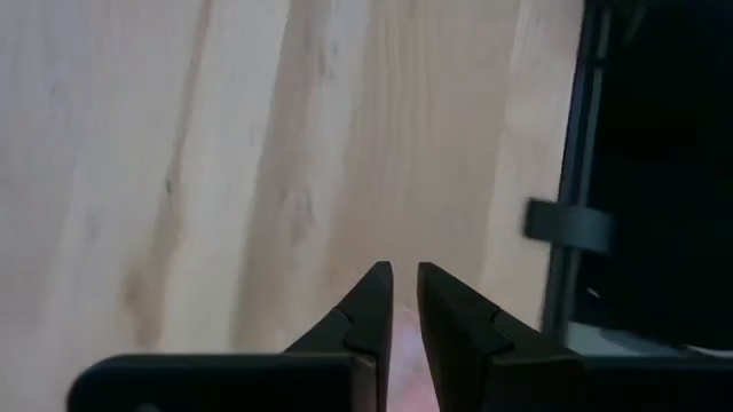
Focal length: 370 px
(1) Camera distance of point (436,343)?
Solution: Roughly 8.7 centimeters
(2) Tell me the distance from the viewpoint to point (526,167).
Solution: Roughly 22.4 centimeters
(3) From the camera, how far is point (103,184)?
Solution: Roughly 18.8 centimeters
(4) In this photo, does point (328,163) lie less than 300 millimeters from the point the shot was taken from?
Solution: Yes
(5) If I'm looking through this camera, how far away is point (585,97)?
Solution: Roughly 23.1 centimeters
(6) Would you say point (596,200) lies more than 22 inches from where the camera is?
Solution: No
